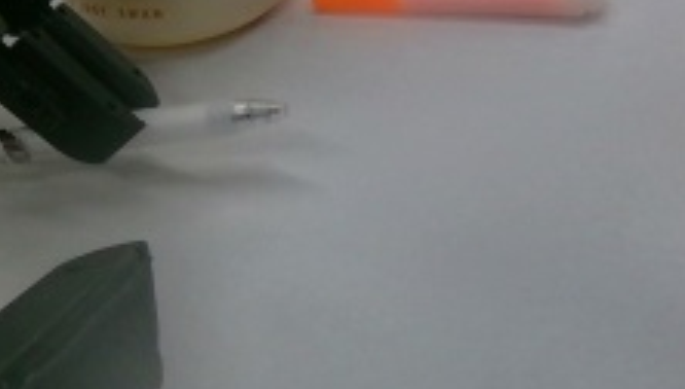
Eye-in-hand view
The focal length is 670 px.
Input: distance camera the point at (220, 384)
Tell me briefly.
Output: The point at (220, 384) sits 0.161 meters from the camera.
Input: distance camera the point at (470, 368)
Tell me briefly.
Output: The point at (470, 368) sits 0.153 meters from the camera.
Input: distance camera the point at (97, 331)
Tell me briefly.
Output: The point at (97, 331) sits 0.076 meters from the camera.
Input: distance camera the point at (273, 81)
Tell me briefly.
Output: The point at (273, 81) sits 0.258 meters from the camera.
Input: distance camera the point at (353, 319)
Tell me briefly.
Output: The point at (353, 319) sits 0.169 meters from the camera.
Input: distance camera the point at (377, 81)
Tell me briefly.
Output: The point at (377, 81) sits 0.248 meters from the camera.
